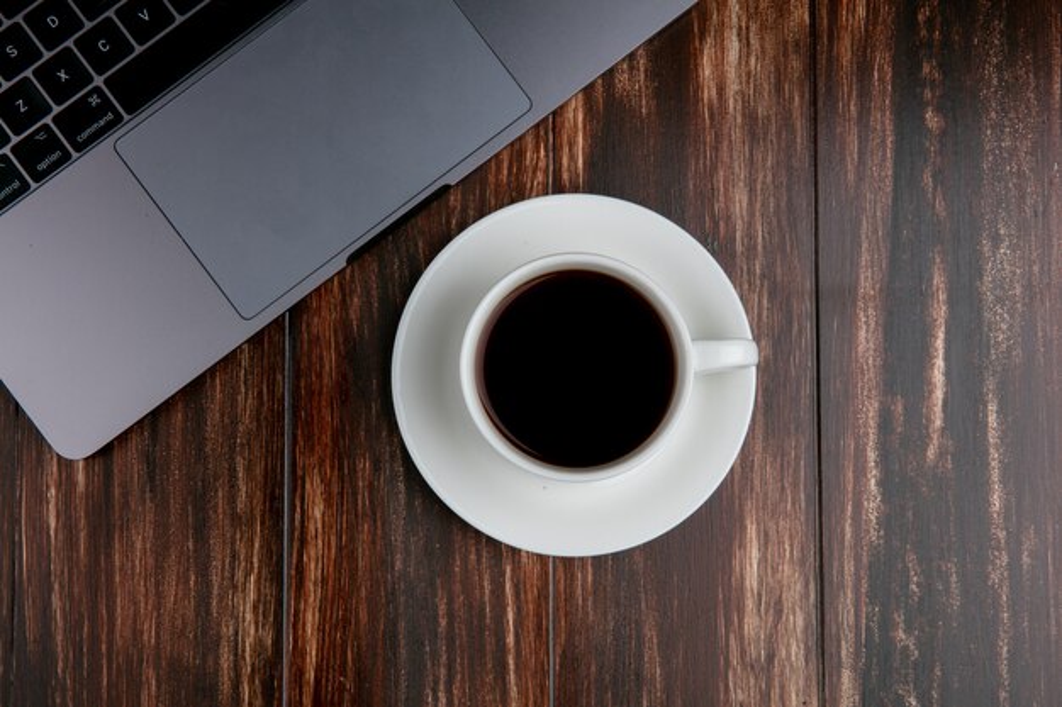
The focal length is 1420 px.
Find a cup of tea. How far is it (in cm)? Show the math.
Position in the image: (584, 365)
Edges: (462, 372), (757, 358)
Apparent size = sqrt((757 - 462)^2 + (372 - 358)^2) = 295 px
True size: about 11.2 cm
Distance from the camera = focal length * true size / apparent size = 1420 * 11.2 / 295 = 53.9 cm
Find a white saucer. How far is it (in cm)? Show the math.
Position in the image: (525, 490)
Edges: (538, 199), (592, 551)
Apparent size = sqrt((592 - 538)^2 + (551 - 199)^2) = 356 px
True size: about 13.6 cm
Distance from the camera = focal length * true size / apparent size = 1420 * 13.6 / 356 = 54.2 cm
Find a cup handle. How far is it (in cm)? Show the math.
Position in the image: (725, 355)
Edges: (694, 358), (759, 351)
Apparent size = sqrt((759 - 694)^2 + (358 - 351)^2) = 65 px
True size: about 2.3 cm
Distance from the camera = focal length * true size / apparent size = 1420 * 2.3 / 65 = 50.2 cm
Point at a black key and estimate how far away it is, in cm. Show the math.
Position in the image: (89, 119)
Edges: (63, 136), (111, 102)
Apparent size = sqrt((111 - 63)^2 + (136 - 102)^2) = 59 px
True size: about 2.2 cm
Distance from the camera = focal length * true size / apparent size = 1420 * 2.2 / 59 = 52.9 cm
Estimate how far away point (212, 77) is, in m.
0.549
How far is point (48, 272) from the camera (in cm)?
54.6
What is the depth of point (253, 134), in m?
0.551
